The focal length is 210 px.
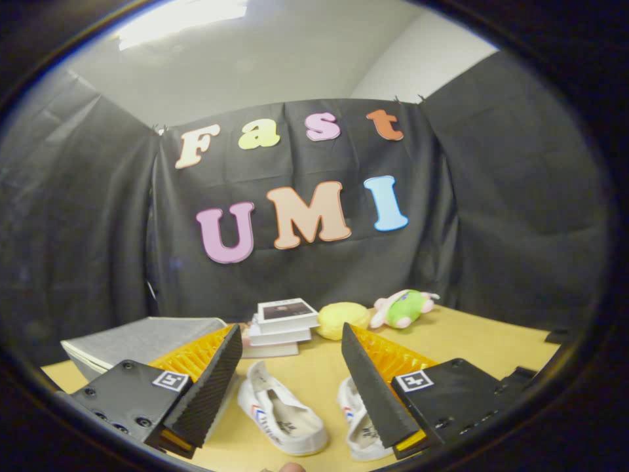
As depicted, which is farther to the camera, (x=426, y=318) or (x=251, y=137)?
(x=251, y=137)

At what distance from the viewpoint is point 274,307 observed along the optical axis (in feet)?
2.211

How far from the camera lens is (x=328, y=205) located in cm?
103.6

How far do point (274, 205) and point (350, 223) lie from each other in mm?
382

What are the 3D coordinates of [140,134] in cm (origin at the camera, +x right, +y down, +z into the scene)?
(-110.4, -78.3, 88.5)

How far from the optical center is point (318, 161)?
1.063 m

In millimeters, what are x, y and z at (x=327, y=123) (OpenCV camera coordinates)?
(86, -758, 1102)

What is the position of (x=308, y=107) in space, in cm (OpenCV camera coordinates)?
(-1.8, -93.1, 112.2)

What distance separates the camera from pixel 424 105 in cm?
106.3

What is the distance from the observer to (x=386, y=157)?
1086mm

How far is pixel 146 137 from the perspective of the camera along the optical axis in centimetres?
94.0

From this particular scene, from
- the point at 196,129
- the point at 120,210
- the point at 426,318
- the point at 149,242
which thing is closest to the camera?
the point at 426,318

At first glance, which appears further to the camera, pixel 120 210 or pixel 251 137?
pixel 251 137

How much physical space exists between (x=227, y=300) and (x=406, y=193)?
44.08 inches

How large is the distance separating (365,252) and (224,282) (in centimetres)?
71.1

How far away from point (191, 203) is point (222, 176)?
9.21 inches

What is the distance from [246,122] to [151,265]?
3.624ft

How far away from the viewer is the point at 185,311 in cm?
91.6

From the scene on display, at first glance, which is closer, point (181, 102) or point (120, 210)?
point (120, 210)

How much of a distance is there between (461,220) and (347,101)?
1.089 metres

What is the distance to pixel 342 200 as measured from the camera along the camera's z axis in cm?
103.8

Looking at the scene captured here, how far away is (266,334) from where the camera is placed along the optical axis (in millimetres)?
502

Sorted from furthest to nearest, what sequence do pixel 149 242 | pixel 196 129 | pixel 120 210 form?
pixel 196 129, pixel 149 242, pixel 120 210
